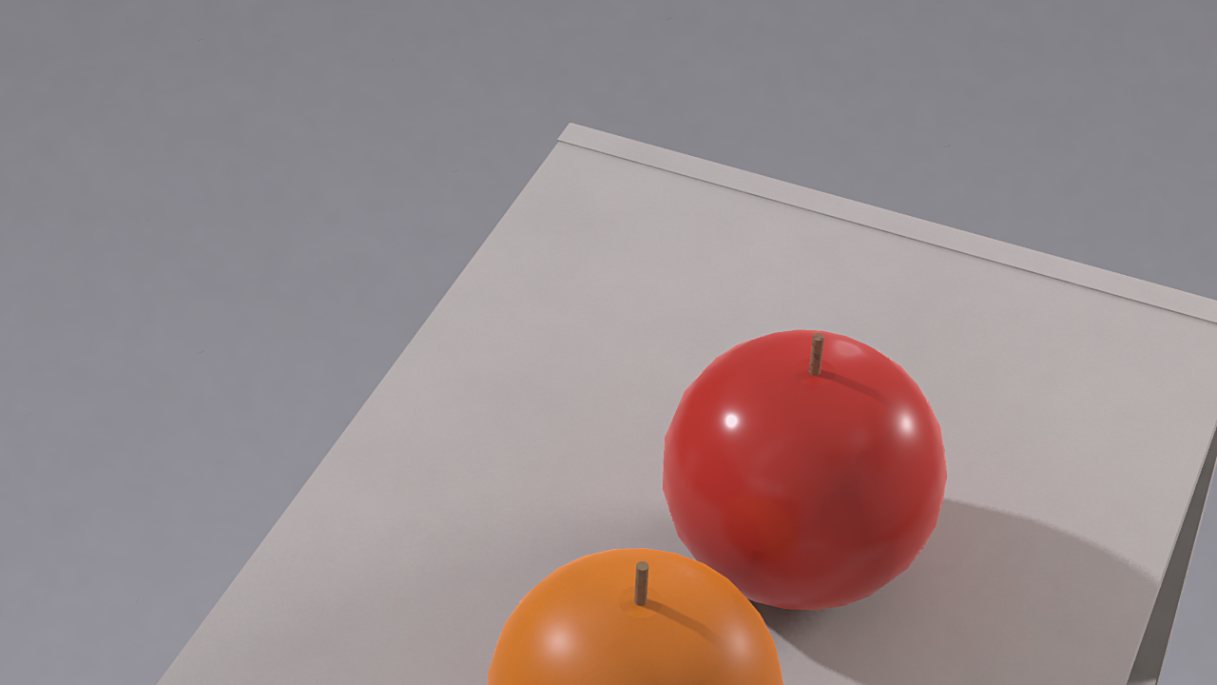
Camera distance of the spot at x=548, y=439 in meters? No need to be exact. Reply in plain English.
The depth is 0.6 meters.
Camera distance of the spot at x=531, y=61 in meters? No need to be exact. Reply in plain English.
The depth is 2.8 meters.
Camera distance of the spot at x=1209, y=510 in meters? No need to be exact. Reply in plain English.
The depth is 2.3 meters.
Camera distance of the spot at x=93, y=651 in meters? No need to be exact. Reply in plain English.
The depth is 2.1 meters.
